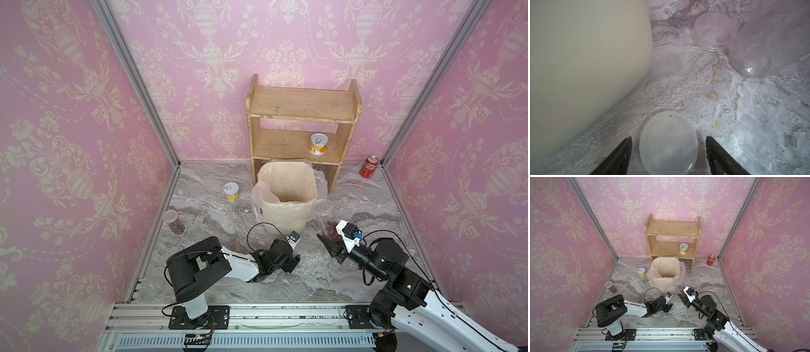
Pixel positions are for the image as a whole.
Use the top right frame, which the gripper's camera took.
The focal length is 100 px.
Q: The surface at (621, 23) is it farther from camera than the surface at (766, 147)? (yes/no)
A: No
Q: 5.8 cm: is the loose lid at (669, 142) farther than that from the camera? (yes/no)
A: Yes
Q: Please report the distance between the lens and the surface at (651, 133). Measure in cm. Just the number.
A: 10.5
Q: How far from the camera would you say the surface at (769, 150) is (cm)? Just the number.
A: 10.0
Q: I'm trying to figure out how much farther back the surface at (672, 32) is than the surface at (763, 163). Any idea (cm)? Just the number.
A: 7.1
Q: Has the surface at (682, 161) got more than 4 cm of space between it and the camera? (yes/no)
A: Yes
